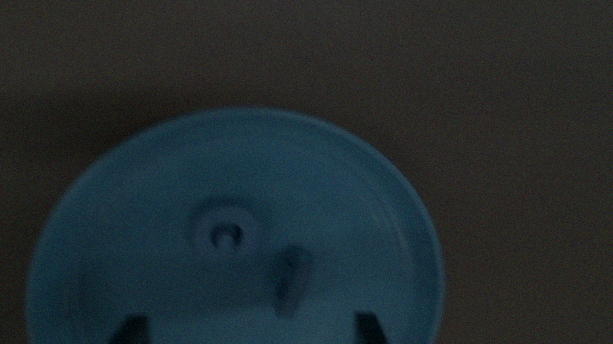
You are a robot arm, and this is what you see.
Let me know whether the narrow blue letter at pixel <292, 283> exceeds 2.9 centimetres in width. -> No
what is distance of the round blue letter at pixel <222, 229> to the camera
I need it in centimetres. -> 21.7 centimetres
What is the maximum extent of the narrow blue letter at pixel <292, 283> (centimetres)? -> 3.6 centimetres
